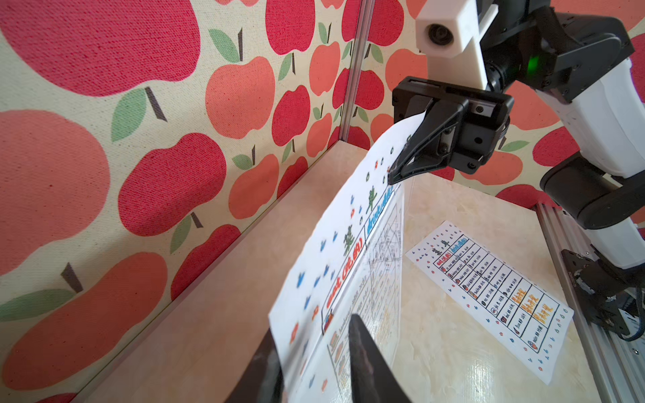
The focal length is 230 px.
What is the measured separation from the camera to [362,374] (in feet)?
0.22

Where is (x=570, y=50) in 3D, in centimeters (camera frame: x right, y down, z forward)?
(21.7, -11.8, 19.3)

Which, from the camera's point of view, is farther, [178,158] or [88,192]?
[178,158]

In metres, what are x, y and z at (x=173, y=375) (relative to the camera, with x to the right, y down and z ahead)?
(-0.216, 0.249, 0.336)

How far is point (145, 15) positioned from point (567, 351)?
0.83 metres

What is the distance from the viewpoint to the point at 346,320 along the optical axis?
0.432 feet

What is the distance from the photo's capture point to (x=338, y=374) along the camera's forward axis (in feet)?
0.45

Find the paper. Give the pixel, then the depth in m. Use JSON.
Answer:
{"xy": [348, 227], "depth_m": 0.111}

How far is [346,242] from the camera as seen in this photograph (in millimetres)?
112

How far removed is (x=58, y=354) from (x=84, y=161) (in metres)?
0.24

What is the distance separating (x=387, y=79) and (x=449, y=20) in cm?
74.2

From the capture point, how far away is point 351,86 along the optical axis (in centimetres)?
84.5

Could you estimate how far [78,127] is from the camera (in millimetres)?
231

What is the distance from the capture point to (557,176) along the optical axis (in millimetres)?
375

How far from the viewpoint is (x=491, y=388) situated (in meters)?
0.37

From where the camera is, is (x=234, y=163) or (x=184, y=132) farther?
(x=234, y=163)

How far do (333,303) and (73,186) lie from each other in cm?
30.9

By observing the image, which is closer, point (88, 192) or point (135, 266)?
point (88, 192)
